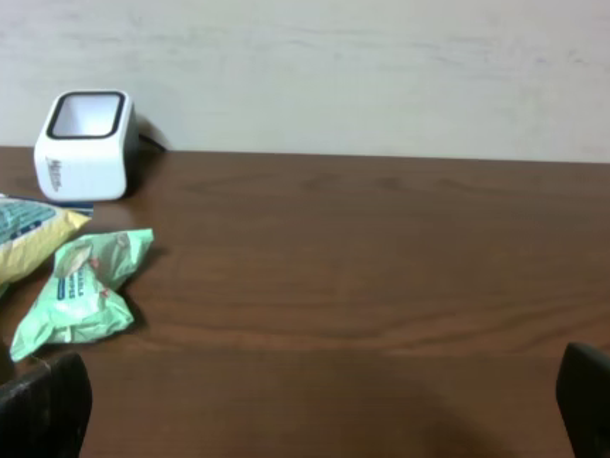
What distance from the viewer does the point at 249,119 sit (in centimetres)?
59.1

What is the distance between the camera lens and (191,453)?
0.254 meters

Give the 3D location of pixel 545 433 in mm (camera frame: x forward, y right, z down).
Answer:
(264, 141, 119)

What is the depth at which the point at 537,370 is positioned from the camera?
303 mm

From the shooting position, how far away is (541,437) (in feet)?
0.858

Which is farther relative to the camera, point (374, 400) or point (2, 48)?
point (2, 48)

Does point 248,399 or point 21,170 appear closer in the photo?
point 248,399

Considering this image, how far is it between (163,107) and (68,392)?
1.797ft

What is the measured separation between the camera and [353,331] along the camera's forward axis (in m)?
0.334

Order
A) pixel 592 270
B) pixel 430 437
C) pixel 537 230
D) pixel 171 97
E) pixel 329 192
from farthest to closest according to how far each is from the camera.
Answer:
pixel 171 97
pixel 329 192
pixel 537 230
pixel 592 270
pixel 430 437

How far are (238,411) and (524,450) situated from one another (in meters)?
0.166

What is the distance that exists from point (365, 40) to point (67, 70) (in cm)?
36.4

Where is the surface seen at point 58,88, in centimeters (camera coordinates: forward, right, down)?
(57.4, -30.6, -17.5)

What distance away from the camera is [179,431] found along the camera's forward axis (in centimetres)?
26.5

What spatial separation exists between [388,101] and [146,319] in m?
0.391

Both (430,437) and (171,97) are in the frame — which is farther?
(171,97)

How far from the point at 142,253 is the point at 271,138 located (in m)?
0.276

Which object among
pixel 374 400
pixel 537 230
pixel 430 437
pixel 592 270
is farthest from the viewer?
pixel 537 230

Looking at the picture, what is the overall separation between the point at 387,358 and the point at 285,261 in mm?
132

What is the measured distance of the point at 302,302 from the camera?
36.0cm

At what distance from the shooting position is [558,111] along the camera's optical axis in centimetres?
57.4

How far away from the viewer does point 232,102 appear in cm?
57.9

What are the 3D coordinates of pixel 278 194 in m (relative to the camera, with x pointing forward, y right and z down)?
(0.514, -0.030, -0.038)
